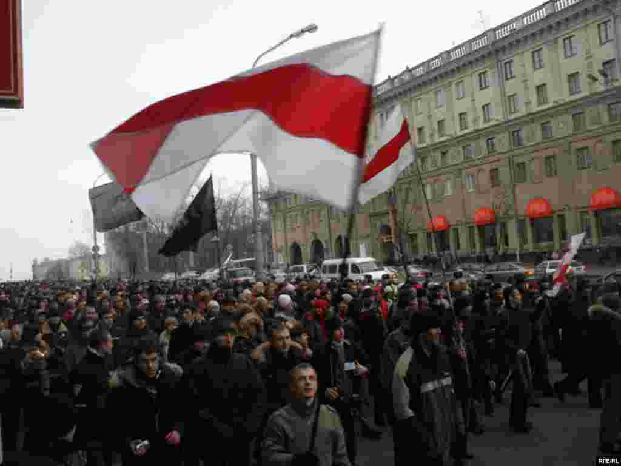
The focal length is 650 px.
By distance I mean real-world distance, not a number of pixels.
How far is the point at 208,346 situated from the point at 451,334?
8.94 feet

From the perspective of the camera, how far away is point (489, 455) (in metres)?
6.92

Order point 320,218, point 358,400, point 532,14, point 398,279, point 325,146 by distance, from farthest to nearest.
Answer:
point 320,218, point 532,14, point 398,279, point 358,400, point 325,146

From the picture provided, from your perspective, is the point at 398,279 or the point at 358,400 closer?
the point at 358,400

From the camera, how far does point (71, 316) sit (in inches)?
516

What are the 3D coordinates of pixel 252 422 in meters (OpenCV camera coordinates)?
(-0.45, 1.47, 5.06)

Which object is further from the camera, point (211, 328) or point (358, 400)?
point (358, 400)

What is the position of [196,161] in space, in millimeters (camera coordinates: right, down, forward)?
(-877, -547, 4973)

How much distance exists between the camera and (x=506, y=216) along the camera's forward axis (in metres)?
49.3

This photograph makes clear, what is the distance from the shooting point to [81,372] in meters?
6.22

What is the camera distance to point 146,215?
203 inches

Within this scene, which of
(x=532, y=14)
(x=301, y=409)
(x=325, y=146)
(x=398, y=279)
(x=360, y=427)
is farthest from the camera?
(x=532, y=14)

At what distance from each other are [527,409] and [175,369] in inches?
211

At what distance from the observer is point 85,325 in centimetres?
953

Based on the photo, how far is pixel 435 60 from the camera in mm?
57156

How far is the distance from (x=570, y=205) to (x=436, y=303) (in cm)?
3862

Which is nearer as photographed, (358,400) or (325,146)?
(325,146)

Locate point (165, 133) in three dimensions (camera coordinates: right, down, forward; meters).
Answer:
(-1.13, -0.77, 5.05)

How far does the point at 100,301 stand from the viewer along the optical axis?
48.7 ft

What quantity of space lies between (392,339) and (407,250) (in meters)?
57.5

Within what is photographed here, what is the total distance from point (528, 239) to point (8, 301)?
3674cm

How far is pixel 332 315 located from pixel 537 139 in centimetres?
4397

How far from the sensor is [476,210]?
172 feet
